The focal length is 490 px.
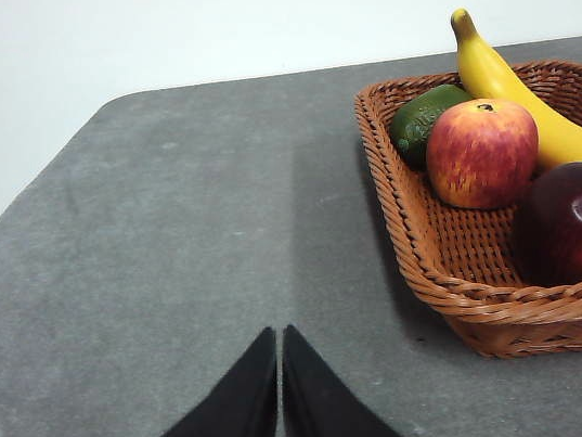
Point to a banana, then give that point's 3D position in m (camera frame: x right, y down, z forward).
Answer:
[516,86], at (0.169, -0.099, 0.376)

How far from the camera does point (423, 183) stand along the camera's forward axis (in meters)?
0.378

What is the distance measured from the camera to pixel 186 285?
329 mm

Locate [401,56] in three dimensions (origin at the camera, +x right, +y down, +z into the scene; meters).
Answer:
(0.156, -0.228, 0.702)

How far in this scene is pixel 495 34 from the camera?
27.09 inches

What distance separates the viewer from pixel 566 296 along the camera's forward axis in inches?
7.93

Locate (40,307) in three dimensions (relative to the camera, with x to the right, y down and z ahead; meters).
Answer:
(-0.168, 0.060, 0.327)

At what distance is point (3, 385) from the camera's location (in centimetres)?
27.3

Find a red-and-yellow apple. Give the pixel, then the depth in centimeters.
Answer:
[480,151], 31.1 centimeters

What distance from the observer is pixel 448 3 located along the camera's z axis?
2.181 feet

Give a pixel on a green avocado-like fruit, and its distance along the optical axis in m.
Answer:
[425, 119], 0.375 m

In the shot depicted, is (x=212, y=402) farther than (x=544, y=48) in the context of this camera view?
No

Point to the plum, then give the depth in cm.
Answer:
[574,223], 23.3 cm

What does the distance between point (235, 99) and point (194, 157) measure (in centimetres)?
18.5

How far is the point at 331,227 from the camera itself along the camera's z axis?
367mm

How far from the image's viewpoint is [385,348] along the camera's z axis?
0.869 feet

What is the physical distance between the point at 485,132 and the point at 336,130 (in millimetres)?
225

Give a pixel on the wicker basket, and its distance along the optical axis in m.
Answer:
(444, 277), 0.217 m

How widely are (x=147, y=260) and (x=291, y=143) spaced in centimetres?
20.9

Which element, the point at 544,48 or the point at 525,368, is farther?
the point at 544,48

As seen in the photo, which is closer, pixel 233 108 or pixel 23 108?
pixel 233 108

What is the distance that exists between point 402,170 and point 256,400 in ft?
0.970
